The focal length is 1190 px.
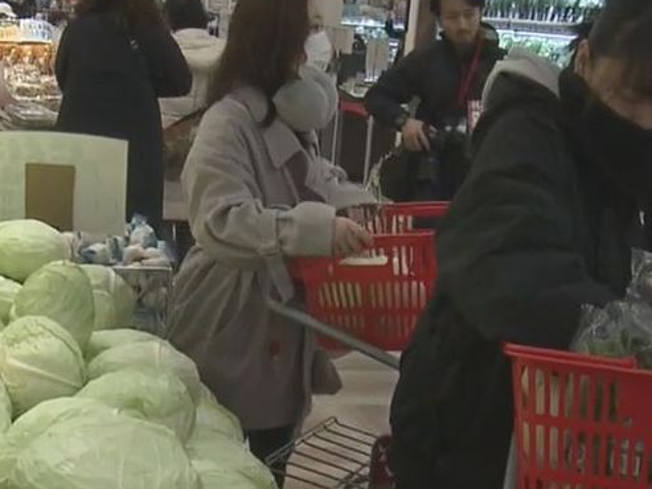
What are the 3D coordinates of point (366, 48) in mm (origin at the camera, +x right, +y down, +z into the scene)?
(391, -1913, 11732)

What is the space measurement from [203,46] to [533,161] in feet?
16.2

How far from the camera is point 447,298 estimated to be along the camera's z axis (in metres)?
2.08

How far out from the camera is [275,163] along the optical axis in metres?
2.91

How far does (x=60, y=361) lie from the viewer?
6.58 ft

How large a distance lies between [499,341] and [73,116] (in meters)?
3.35

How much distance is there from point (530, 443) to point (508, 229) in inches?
14.6

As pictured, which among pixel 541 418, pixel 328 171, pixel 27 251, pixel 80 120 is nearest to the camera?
pixel 541 418

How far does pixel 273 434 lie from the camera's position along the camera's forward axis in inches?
121

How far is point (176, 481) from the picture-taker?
1.44 meters

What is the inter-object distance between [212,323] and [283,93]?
595mm

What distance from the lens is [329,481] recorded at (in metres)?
4.01

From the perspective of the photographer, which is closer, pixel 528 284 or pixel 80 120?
pixel 528 284

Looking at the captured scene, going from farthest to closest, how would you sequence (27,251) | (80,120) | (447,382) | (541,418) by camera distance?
(80,120) → (27,251) → (447,382) → (541,418)

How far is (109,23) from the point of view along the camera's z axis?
4861 mm

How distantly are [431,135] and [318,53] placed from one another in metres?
2.86

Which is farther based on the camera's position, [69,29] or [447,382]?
[69,29]

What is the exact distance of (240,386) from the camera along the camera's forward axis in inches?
116

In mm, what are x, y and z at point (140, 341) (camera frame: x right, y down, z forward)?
(-372, 195, 2363)

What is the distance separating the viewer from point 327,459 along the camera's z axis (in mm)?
4306

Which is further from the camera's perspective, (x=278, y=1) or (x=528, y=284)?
(x=278, y=1)

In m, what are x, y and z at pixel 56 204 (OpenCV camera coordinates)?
(-0.73, -0.11, 3.19)

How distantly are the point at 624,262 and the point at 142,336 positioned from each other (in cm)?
97
